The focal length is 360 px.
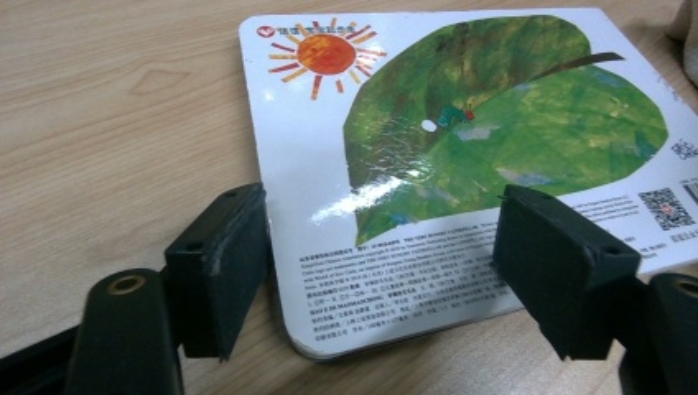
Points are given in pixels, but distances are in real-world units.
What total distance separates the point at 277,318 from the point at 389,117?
7.4 centimetres

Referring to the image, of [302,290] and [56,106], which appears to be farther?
[56,106]

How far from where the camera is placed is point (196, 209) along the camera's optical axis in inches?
4.31

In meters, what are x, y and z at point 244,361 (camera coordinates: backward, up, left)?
(-0.092, -0.042, 0.027)

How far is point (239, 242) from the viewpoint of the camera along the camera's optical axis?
0.073 meters

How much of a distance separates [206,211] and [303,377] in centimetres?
5.0

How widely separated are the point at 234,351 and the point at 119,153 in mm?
73

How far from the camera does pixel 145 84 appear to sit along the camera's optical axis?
0.130m

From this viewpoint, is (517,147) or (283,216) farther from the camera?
(517,147)

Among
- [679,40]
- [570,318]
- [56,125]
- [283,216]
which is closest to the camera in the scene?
[570,318]

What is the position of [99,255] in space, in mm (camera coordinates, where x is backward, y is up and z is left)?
(-98, -16, 69)

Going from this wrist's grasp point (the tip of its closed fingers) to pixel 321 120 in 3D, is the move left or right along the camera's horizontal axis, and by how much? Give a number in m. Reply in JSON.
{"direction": "left", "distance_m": 0.019}

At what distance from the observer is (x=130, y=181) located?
0.363 ft

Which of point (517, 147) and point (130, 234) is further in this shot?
point (517, 147)

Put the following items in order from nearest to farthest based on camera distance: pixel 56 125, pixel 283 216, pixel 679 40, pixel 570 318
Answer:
pixel 570 318 → pixel 283 216 → pixel 56 125 → pixel 679 40

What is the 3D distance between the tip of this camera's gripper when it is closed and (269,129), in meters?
0.046

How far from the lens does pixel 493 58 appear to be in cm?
14.8

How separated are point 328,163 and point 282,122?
21 millimetres

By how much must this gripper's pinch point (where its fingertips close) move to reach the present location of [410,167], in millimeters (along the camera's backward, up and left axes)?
(-1, 17, -10)

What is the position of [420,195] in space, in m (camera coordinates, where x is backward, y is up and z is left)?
(-0.110, 0.001, -0.022)

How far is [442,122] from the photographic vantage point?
12.6 centimetres

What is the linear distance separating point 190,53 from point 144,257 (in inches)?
3.36

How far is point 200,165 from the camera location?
0.117 m

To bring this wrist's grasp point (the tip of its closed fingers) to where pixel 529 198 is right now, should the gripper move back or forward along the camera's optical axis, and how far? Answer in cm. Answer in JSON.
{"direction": "back", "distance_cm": 3.3}

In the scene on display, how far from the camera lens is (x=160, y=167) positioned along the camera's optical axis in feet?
0.376

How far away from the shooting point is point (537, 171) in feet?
0.396

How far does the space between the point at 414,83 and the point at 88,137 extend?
0.113 meters
